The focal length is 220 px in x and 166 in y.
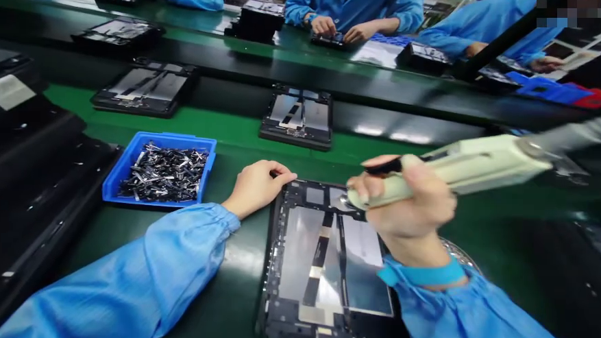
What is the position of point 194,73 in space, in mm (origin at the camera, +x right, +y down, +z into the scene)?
(-267, -322, 481)

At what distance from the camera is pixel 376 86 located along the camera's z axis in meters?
0.968

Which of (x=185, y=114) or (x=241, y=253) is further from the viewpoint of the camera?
(x=185, y=114)

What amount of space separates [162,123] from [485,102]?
1198 mm

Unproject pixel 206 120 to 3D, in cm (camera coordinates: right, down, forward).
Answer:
(-20.6, -14.2, 43.6)

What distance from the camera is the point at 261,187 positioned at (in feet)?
0.971

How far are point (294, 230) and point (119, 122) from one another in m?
0.419

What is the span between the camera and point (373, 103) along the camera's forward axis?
27.28 inches

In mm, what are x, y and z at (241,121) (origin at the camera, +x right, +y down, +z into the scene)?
(-135, -143, 469)

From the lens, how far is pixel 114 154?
0.247m

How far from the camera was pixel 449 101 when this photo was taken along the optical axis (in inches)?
37.47

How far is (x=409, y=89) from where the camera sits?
943 millimetres

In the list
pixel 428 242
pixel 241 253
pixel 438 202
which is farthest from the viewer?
pixel 241 253

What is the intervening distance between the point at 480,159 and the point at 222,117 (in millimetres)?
440

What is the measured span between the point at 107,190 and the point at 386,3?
133.2 cm

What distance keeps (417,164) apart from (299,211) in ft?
0.649

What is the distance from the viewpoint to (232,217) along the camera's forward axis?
9.88 inches

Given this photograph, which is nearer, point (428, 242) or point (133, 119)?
point (428, 242)

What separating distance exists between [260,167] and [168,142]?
16.3cm

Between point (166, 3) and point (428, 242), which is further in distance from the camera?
point (166, 3)

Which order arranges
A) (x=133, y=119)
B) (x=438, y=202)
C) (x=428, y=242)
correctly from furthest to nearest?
(x=133, y=119), (x=428, y=242), (x=438, y=202)

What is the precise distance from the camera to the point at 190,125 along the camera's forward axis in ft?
1.341

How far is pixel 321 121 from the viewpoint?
497mm
